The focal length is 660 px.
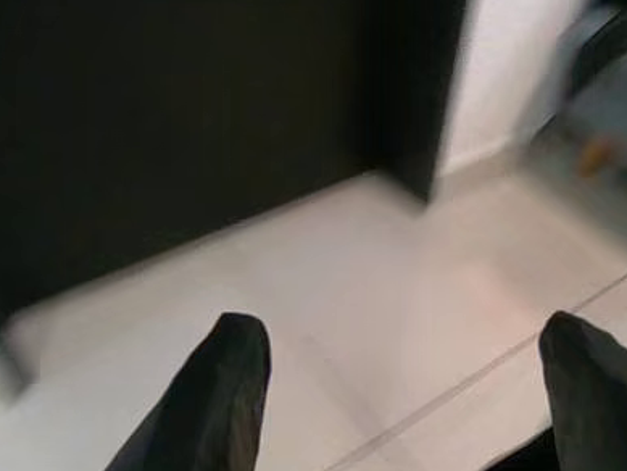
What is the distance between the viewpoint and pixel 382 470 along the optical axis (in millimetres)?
827

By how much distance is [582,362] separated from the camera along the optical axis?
0.09 m

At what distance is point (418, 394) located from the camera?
2.986ft

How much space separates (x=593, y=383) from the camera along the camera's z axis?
0.274 feet

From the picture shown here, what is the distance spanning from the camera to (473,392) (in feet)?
3.01

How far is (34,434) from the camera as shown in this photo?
83.4 centimetres

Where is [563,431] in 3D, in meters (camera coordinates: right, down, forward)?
(0.033, 0.026, 0.084)

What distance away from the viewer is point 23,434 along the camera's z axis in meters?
0.83

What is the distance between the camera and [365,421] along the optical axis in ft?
2.87

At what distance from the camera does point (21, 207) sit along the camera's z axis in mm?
833
